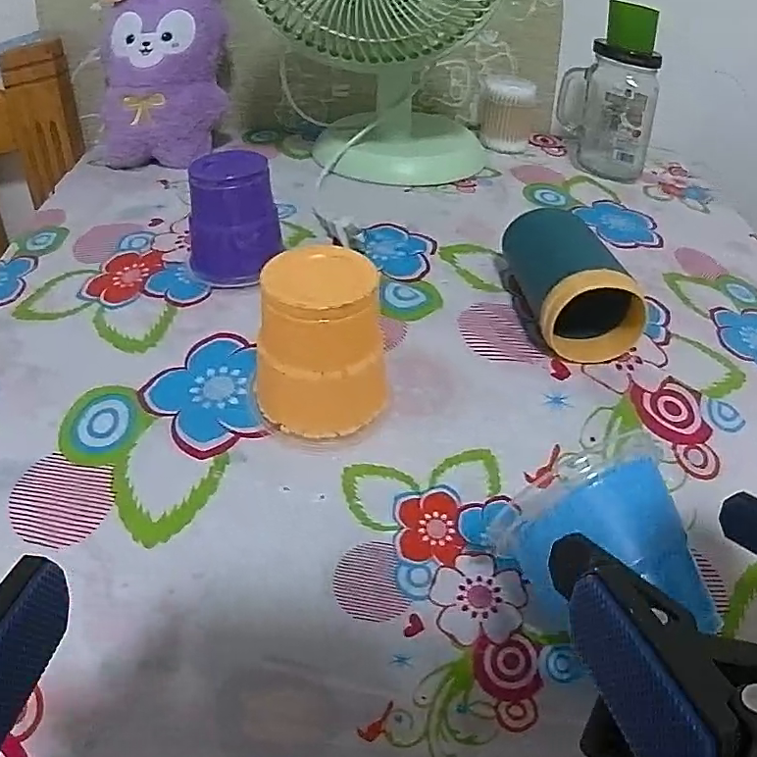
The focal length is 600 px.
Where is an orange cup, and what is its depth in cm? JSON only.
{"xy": [322, 347], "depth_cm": 26.4}
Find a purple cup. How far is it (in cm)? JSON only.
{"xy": [235, 227], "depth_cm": 37.6}
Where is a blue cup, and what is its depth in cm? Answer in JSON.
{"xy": [616, 502], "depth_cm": 18.5}
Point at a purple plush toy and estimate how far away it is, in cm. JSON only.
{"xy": [164, 99], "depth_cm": 53.1}
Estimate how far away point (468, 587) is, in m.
0.237
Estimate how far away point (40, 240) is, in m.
0.477
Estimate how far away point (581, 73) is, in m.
0.546
